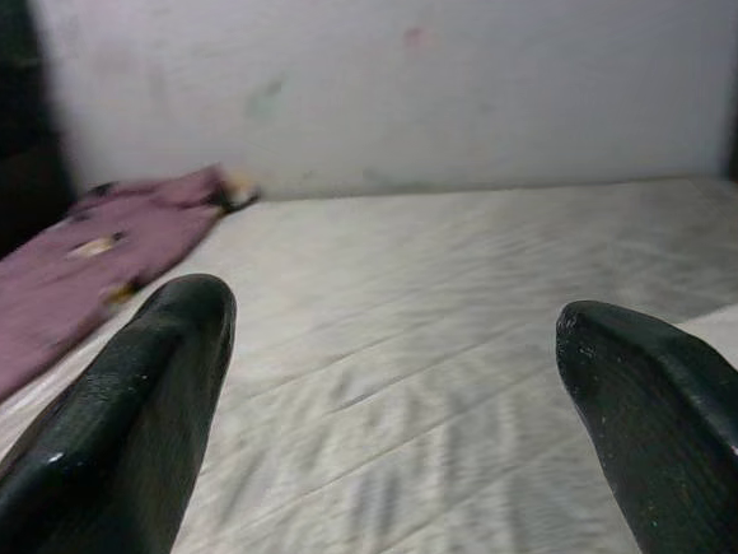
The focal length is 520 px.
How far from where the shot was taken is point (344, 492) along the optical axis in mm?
534

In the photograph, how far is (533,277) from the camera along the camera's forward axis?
880mm

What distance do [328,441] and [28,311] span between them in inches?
28.21

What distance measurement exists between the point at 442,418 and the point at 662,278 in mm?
475

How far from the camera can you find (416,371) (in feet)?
2.284

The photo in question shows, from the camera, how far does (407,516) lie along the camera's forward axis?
49.5cm

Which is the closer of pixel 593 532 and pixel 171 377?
pixel 171 377

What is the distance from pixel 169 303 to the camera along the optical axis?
3.34 inches

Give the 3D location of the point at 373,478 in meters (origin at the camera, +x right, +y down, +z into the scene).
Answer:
(0.005, 0.214, 0.545)

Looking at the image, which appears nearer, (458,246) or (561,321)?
(561,321)

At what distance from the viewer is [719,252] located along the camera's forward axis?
2.868 ft

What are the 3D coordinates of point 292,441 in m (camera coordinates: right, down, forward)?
(-0.092, 0.196, 0.612)

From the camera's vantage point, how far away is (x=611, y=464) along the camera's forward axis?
0.275ft

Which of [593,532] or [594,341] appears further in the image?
[593,532]

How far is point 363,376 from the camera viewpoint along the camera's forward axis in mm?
703

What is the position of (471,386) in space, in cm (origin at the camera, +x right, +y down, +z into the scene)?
(12.9, 13.9, 65.4)

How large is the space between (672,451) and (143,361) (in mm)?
71

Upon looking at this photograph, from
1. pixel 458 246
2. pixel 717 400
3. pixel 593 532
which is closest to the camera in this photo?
pixel 717 400

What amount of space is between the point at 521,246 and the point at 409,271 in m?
0.223

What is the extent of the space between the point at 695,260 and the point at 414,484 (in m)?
0.648

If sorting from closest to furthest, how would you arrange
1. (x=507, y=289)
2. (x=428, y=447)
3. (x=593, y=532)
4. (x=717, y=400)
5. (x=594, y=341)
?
(x=717, y=400), (x=594, y=341), (x=593, y=532), (x=428, y=447), (x=507, y=289)

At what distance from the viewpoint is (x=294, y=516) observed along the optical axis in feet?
1.693

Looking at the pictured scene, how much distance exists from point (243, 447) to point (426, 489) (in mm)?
228
